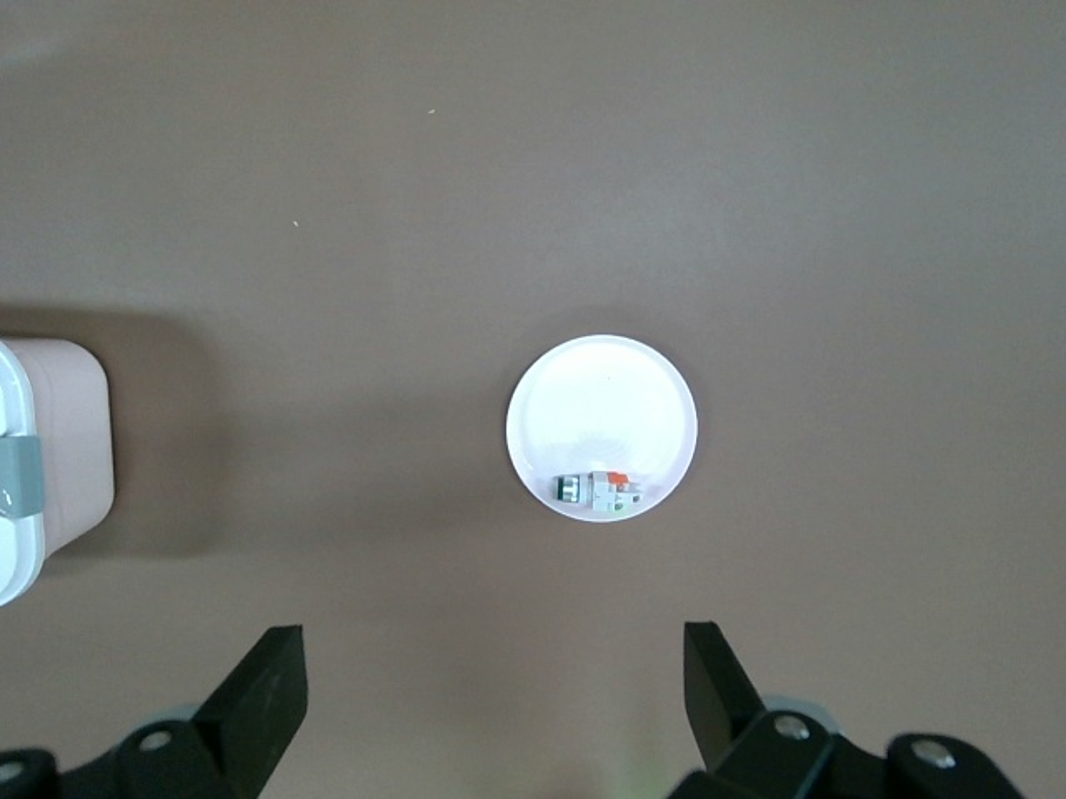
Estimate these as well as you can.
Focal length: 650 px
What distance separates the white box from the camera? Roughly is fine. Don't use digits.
five hundred twenty-three millimetres
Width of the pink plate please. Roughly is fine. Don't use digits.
one hundred eighty-six millimetres
